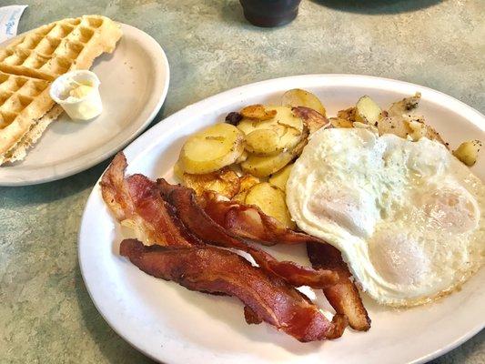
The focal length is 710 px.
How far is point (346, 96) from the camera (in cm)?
53.7
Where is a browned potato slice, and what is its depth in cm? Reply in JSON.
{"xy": [278, 126], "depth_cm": 49.5}
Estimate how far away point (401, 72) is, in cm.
60.3
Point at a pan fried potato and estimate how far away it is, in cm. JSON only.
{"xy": [211, 148], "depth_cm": 49.0}
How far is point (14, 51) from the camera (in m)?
0.62
